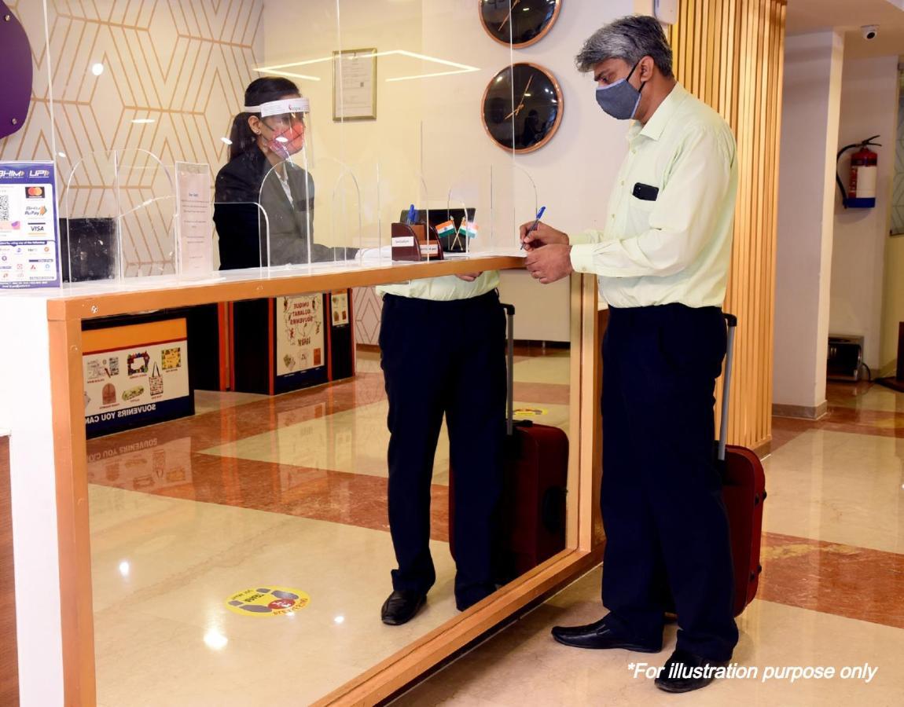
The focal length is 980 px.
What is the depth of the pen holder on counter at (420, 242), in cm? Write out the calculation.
Edge pixels: (391, 244), (440, 244)
Actual span ≈ 13.3 cm
Span in the image = 440 - 391 = 49 px
Distance from the camera = focal length * actual span / span in the image = 980 * 13.3 / 49 = 266.0 cm
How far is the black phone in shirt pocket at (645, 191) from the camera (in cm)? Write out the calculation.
Edge pixels: (632, 189), (657, 195)
Actual span ≈ 7.1 cm
Span in the image = sqrt((657 - 632)^2 + (195 - 189)^2) = 26 px
Distance from the camera = focal length * actual span / span in the image = 980 * 7.1 / 26 = 267.6 cm
